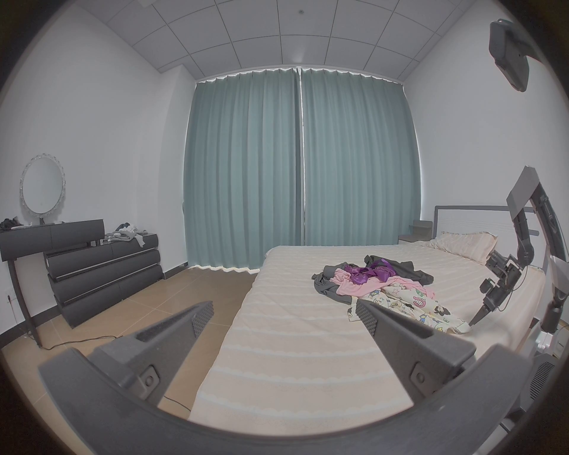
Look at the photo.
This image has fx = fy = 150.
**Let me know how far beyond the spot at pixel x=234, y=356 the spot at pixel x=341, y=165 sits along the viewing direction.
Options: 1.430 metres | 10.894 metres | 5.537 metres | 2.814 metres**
1.430 metres

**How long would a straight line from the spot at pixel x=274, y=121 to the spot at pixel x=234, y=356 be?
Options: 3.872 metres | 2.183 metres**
2.183 metres

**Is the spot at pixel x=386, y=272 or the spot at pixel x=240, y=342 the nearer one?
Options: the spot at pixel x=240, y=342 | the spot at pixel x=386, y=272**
the spot at pixel x=240, y=342

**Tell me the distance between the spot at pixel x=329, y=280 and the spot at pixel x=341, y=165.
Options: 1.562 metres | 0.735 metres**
1.562 metres

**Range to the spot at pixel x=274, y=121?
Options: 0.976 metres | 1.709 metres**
1.709 metres

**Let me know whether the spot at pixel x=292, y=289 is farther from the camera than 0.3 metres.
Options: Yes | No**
Yes

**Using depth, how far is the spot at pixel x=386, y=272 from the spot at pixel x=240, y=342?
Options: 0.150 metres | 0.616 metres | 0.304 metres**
0.616 metres

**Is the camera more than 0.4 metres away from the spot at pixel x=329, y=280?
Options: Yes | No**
Yes

